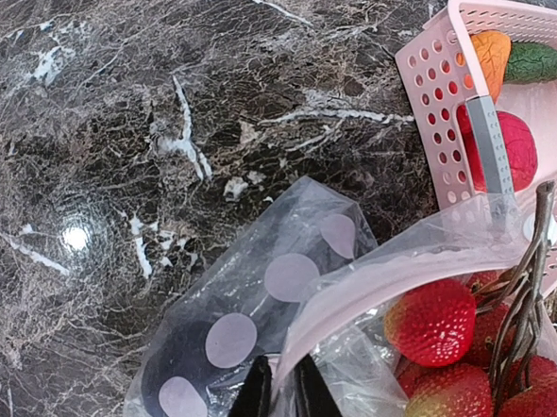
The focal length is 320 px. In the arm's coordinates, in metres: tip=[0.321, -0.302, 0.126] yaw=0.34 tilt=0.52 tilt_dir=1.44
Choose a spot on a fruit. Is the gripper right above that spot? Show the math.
Fruit: pixel (430, 325)
Where the gripper would land: (239, 289)
Offset right in the picture ≈ 0.055 m
Offset up in the picture ≈ 0.006 m, ignoring height (the point only appears below the landing spot because of the viewpoint)
Picture right, in the arm's axes = (cos(yaw), sin(yaw)) = (cos(0.34), sin(0.34)) = (0.943, 0.333)
Picture up, in the arm's axes = (-sin(yaw), cos(yaw)) = (-0.333, 0.943)
Move = offset right · picture right + offset up · picture up = 0.055 · (0.943, 0.333) + 0.006 · (-0.333, 0.943) = (0.050, 0.024) m
Goal = tip + move = (0.321, -0.302) + (0.050, 0.024) = (0.371, -0.278) m
Length of the move = √(0.050² + 0.024²) = 0.055 m
Lined up (within 0.02 m)? 0.055 ≥ 0.02, so no
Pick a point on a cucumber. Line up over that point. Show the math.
Cucumber: pixel (534, 62)
Where the gripper would land: (239, 289)
Offset right in the picture ≈ 0.285 m
Offset up in the picture ≈ 0.188 m
Picture right, in the arm's axes = (cos(yaw), sin(yaw)) = (cos(0.34), sin(0.34)) = (0.943, 0.333)
Picture up, in the arm's axes = (-sin(yaw), cos(yaw)) = (-0.333, 0.943)
Move = offset right · picture right + offset up · picture up = 0.285 · (0.943, 0.333) + 0.188 · (-0.333, 0.943) = (0.206, 0.272) m
Goal = tip + move = (0.321, -0.302) + (0.206, 0.272) = (0.527, -0.030) m
Length of the move = √(0.206² + 0.272²) = 0.341 m
Lined up before the move (within 0.02 m)? 0.341 ≥ 0.02, so no
